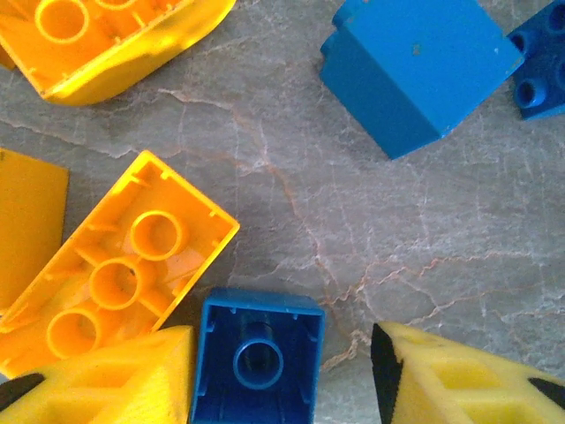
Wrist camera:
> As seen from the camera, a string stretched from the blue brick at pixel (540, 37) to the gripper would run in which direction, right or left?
Left.
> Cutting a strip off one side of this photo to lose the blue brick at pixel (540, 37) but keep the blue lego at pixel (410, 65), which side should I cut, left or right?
Right.
